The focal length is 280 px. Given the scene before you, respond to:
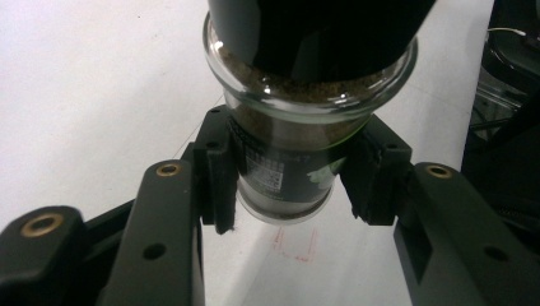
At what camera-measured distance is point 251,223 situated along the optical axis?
7.24 inches

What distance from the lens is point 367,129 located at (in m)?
0.09

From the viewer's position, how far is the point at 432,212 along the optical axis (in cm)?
6.5

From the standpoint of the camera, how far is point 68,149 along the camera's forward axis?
0.19 m

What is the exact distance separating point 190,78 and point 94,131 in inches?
3.30

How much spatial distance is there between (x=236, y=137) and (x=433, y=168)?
0.06m

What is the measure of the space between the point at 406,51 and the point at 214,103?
0.18m

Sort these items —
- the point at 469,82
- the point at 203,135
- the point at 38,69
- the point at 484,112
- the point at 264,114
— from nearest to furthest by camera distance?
1. the point at 264,114
2. the point at 203,135
3. the point at 38,69
4. the point at 469,82
5. the point at 484,112

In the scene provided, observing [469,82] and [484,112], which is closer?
[469,82]

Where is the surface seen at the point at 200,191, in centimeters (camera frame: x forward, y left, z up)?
(8.6, 2.1, -1.2)

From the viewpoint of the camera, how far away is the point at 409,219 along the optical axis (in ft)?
0.26

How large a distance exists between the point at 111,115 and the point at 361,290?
8.46 inches

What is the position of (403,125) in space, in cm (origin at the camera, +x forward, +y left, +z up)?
(23.7, -11.6, 2.3)

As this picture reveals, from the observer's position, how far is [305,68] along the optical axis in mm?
57

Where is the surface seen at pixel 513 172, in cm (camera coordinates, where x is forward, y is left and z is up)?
(22.6, -20.3, -1.7)

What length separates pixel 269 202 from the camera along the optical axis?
10.8 cm

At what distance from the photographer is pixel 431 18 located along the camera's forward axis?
30.8cm

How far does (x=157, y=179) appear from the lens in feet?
0.24

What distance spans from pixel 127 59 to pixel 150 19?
52mm

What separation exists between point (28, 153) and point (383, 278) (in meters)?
0.25

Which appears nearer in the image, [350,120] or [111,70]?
[350,120]

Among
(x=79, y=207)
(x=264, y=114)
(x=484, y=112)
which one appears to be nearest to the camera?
(x=264, y=114)

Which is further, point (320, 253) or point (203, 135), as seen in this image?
point (320, 253)
